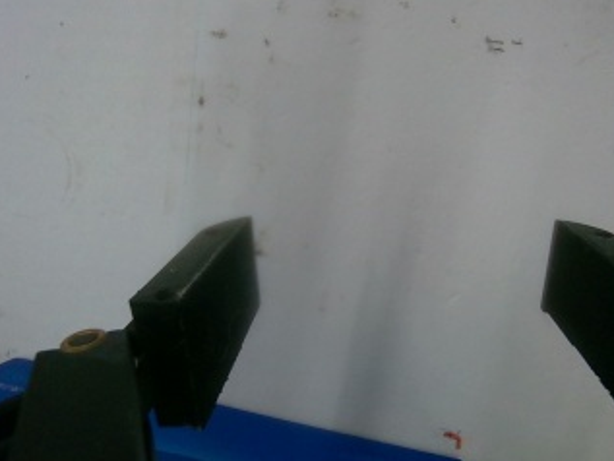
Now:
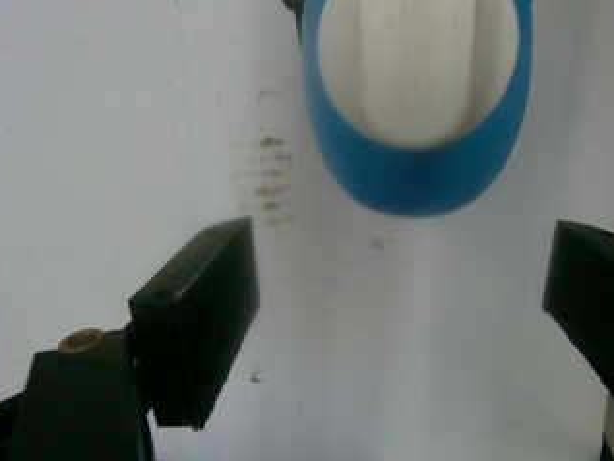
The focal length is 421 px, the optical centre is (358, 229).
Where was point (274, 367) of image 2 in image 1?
[291, 232]
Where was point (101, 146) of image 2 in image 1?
out of view
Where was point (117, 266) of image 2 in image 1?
[60, 40]
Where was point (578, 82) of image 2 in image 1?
out of view
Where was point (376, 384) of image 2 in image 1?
[452, 277]
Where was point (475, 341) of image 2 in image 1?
out of view
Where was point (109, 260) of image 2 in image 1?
[49, 29]
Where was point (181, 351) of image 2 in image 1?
on the gripper
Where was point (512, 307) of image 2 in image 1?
out of view
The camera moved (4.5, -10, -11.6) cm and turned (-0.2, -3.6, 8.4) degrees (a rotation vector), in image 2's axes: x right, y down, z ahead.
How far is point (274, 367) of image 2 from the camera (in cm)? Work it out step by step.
Match in image 1: (291, 232)
Lens distortion: small
With the camera's turn undone = (291, 232) rotated by (0.2, 3.6, -8.4) degrees = (319, 238)
Shift in y = 238 − 367 = -129 px
Pixels from centre = 238 − 229 = 9 px
Depth = (focal length × move down − pixels from centre × move ahead) ÷ shift = (421 × (-10) − 9 × (-11.6)) ÷ (-129) = (-4210 − (-104.4)) ÷ (-129) = -4105.6 ÷ (-129) = 31.8 cm
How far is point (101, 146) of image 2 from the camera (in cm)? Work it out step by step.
Match in image 1: out of view, so can't triangulate
Estimated depth ≈ 31.4 cm
